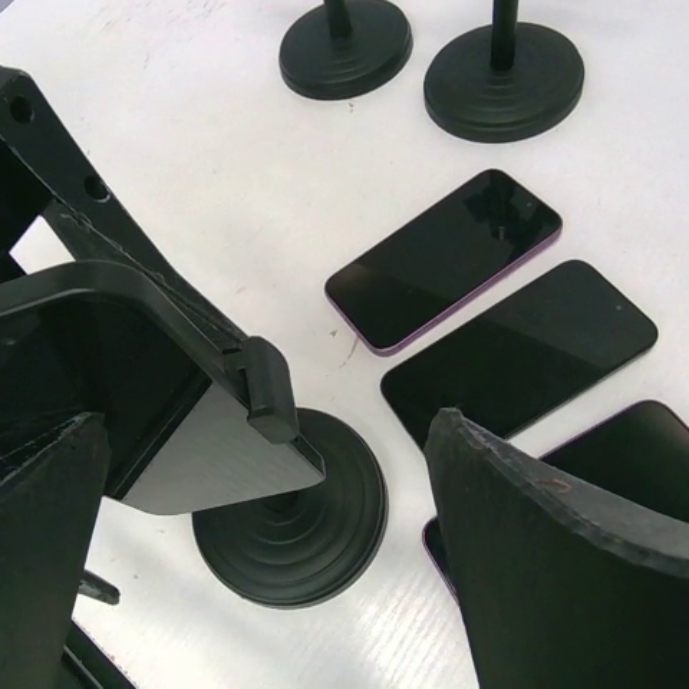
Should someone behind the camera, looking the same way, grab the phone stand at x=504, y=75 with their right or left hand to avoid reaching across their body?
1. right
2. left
1
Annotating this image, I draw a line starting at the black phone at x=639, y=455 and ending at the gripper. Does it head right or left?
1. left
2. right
1
